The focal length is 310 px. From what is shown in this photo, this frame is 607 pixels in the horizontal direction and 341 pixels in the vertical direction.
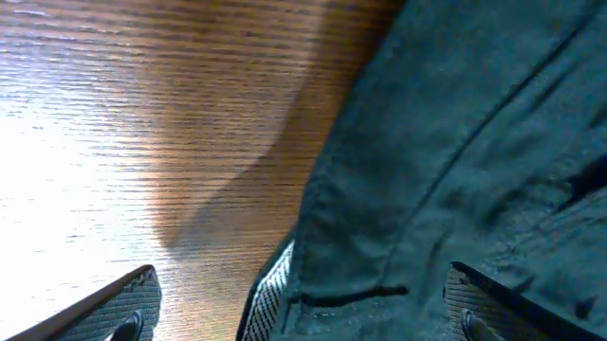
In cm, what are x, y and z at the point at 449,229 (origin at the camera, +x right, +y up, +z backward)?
(5.8, -2.4, -12.4)

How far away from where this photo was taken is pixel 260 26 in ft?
0.22

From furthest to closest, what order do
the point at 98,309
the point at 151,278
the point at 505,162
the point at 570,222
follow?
the point at 570,222, the point at 505,162, the point at 151,278, the point at 98,309

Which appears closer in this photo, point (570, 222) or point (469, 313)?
point (469, 313)

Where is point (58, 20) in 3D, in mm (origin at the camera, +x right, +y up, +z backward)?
(-49, 30, -60)

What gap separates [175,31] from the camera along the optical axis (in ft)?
0.21

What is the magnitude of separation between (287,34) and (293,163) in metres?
0.04

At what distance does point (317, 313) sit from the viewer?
0.13 meters

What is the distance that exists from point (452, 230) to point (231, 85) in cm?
10.3

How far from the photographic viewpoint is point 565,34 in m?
0.09

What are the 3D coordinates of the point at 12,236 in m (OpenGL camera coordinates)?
(-0.083, -0.018, -0.086)

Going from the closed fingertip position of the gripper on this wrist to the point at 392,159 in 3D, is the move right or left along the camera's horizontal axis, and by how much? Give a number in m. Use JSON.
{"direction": "right", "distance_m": 0.028}

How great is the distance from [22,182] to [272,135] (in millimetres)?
65

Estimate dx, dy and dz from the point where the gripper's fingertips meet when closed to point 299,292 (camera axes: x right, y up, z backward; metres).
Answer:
(-0.001, -0.015, -0.028)

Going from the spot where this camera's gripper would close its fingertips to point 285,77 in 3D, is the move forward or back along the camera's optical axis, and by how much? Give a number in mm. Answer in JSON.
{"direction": "back", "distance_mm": 20}

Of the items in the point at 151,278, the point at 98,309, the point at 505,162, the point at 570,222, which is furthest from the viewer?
the point at 570,222

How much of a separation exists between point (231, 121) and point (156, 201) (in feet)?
0.11

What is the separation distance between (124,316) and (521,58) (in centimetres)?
12.9

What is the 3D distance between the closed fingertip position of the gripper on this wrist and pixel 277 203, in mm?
25

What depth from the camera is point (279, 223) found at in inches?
4.06

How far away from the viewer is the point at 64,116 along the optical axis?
7.1 cm

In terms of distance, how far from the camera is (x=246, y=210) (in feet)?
0.32

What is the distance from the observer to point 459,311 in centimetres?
8.7

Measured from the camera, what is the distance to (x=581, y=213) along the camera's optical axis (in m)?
0.14

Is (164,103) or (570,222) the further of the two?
(570,222)

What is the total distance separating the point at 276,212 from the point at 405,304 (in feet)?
0.30
